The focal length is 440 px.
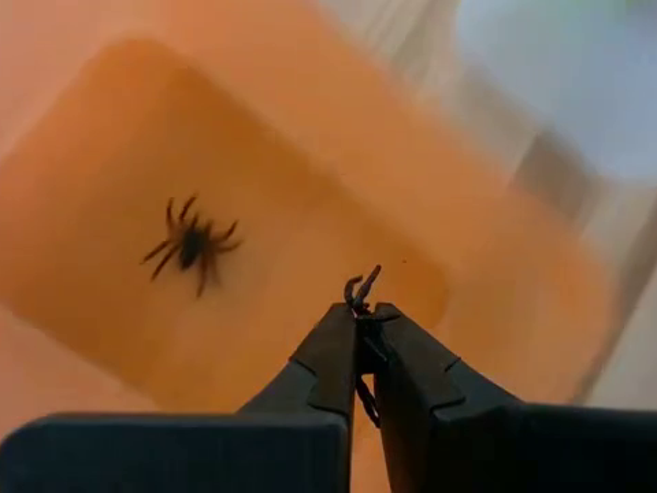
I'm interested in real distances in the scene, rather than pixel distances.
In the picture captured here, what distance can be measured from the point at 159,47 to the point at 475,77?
128mm

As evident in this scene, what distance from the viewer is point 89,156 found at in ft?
0.496

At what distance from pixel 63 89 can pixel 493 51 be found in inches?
6.73

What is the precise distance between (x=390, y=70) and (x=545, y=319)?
127 millimetres

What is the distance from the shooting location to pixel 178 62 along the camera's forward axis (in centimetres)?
16.0

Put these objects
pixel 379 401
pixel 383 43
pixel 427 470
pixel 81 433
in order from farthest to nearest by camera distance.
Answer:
1. pixel 383 43
2. pixel 379 401
3. pixel 427 470
4. pixel 81 433

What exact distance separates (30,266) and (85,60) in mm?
73

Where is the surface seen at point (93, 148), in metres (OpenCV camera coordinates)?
(-0.081, -0.034, 0.152)

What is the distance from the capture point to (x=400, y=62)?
0.183 meters

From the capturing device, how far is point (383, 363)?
8.0 cm

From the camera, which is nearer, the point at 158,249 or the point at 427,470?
the point at 427,470

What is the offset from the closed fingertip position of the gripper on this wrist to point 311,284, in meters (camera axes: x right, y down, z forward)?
(-0.015, -0.006, 0.060)

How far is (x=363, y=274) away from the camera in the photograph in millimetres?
175

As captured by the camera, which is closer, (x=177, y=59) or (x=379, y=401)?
(x=379, y=401)

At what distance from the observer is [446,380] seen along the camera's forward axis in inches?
2.66

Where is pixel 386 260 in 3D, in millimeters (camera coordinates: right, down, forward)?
(23, 6, 178)

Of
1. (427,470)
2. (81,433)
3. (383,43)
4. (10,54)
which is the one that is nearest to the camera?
(81,433)

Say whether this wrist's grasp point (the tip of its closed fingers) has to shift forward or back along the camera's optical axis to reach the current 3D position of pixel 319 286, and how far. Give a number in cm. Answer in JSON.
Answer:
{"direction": "forward", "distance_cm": 6.1}

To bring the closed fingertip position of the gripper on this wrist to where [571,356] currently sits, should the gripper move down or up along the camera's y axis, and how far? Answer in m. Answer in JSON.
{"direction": "down", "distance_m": 0.030}

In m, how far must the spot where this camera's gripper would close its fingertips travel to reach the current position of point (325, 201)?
0.074

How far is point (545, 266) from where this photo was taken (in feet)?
0.648

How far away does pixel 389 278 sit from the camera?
7.02 inches

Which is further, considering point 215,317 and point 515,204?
point 515,204

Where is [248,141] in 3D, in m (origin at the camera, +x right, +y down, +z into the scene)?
(-0.030, -0.039, 0.166)

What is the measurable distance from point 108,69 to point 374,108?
9.9cm

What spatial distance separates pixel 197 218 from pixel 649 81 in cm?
22.1

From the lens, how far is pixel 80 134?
151 millimetres
